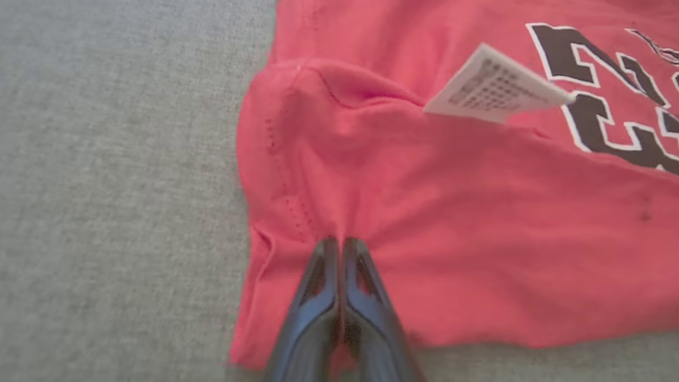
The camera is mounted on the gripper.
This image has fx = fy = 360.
The 3D distance between the surface at 95,155 and the surface at 20,316 comes to 5 centimeters.
The surface at 98,272 and the surface at 77,96 are 6 centimeters apart.
The surface at 98,272 is at a depth of 9 centimeters.
Looking through the camera, the surface at 95,155 is about 10 centimeters away.
